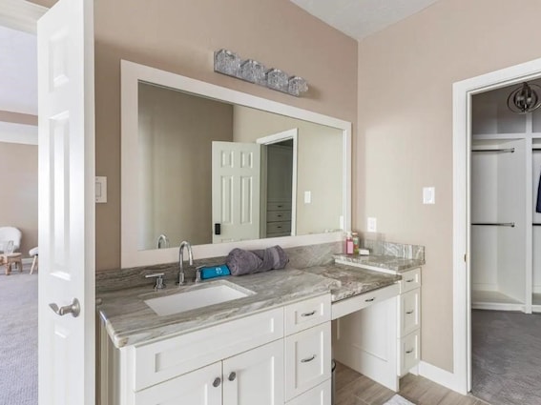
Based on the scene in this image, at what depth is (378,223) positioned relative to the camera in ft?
8.43

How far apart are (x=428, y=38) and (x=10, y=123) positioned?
6.28 m

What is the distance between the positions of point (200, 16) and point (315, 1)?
93cm

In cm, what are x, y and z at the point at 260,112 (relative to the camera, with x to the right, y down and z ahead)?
(-7, -62, 206)

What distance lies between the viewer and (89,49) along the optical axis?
103 cm

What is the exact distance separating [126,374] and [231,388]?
43 centimetres

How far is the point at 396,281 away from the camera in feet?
6.71

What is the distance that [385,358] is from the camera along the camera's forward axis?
2.11 meters

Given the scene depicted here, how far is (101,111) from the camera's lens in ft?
4.76

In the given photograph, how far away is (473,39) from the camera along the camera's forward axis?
2.04 metres

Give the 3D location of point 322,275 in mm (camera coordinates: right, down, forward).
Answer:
(354, 495, 2022)

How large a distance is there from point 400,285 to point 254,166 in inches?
51.7

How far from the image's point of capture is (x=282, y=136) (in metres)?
2.24

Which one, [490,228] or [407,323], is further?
[490,228]

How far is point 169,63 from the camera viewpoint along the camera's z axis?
1.67 meters

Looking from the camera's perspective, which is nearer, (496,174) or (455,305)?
(455,305)

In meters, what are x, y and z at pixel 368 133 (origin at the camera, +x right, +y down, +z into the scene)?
(0.87, -0.61, 2.65)

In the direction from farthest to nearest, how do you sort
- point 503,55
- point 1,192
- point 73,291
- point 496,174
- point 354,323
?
point 1,192, point 496,174, point 354,323, point 503,55, point 73,291

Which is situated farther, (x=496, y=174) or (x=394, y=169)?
(x=496, y=174)

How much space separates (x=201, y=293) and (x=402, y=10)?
249 centimetres

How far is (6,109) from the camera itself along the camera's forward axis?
190 inches

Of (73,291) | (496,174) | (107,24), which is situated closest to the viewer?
(73,291)

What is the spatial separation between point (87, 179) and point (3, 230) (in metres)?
6.71
